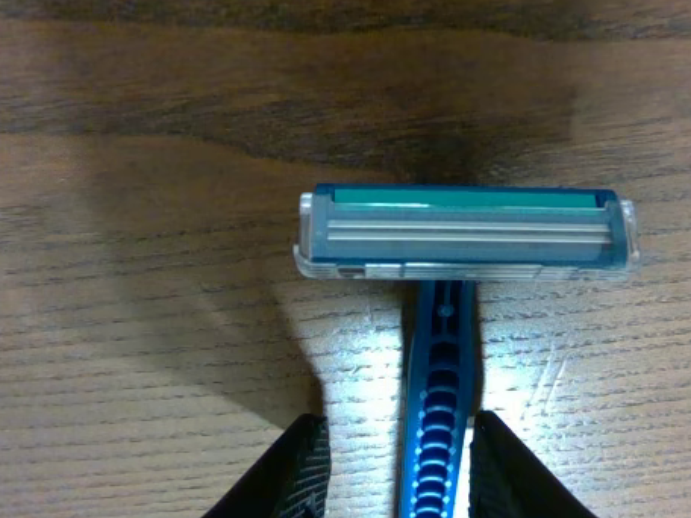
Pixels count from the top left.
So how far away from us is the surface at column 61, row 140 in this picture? 3.0 in
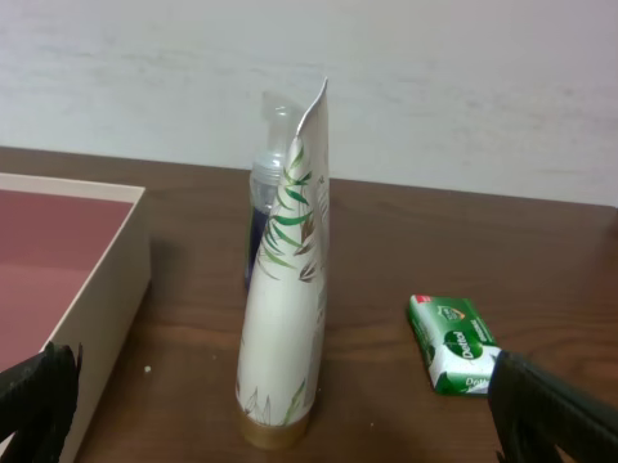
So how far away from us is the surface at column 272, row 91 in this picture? 21.6 in
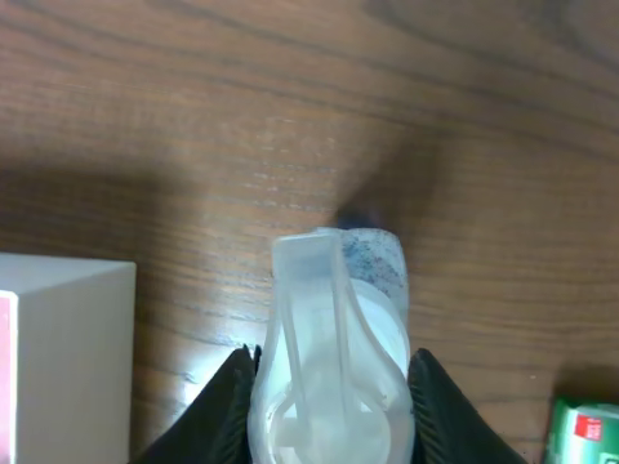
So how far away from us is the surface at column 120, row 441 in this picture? 9.7 in
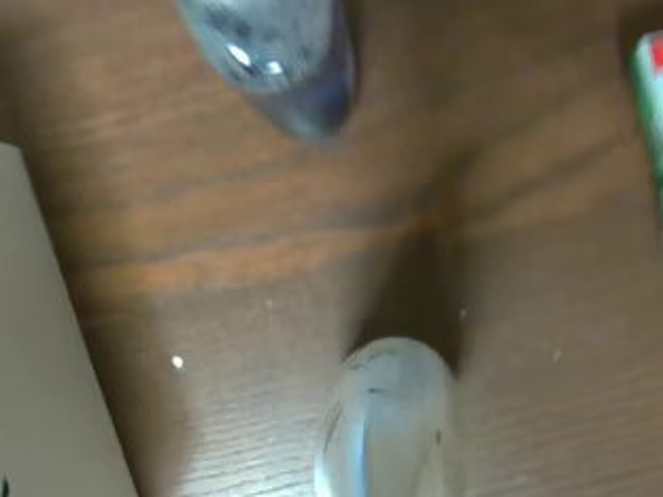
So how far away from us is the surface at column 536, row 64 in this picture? 11.2 in
